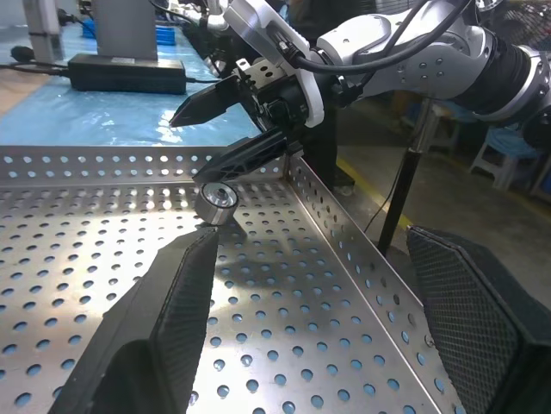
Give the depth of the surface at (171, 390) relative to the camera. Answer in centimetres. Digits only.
7

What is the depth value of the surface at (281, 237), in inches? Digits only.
11

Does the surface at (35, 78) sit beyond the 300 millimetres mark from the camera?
Yes.

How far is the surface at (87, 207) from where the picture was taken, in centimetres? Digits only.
29

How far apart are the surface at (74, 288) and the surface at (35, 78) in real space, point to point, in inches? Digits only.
25

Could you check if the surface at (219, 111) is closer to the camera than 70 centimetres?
Yes.

